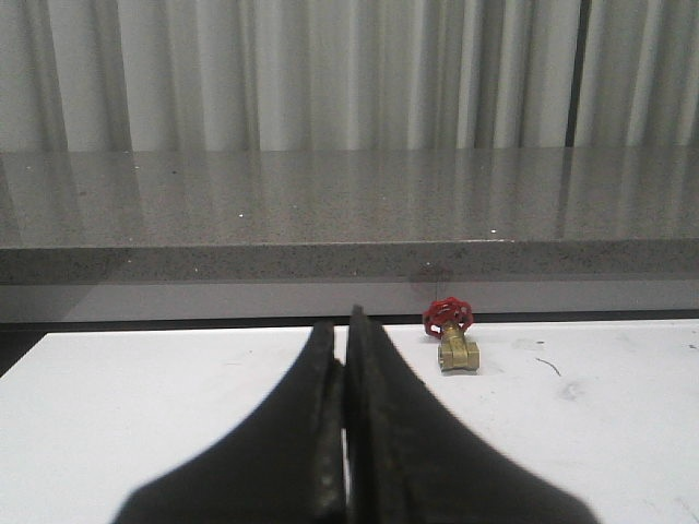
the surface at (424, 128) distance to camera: 1.16 metres
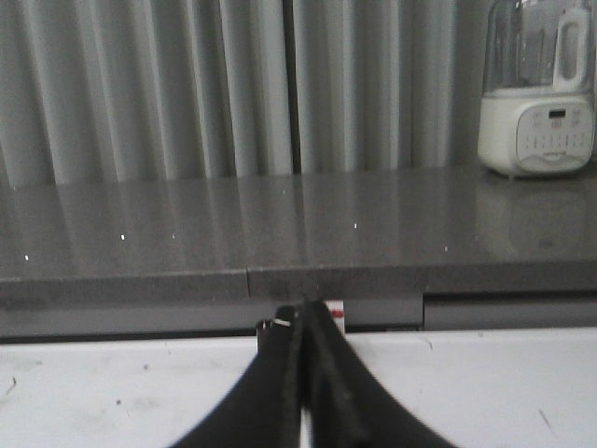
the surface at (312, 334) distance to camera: 0.09 metres
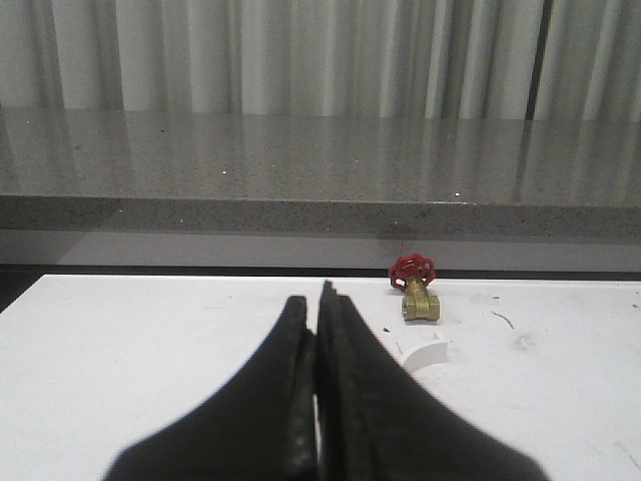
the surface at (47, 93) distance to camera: 1.13 metres
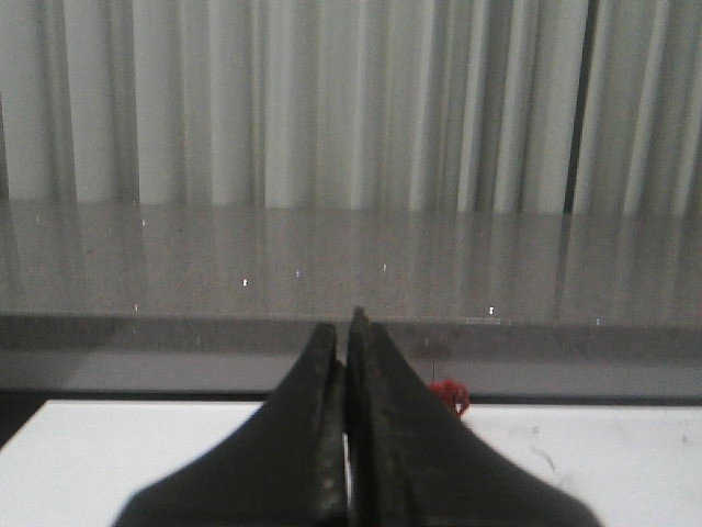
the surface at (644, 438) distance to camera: 0.54 metres
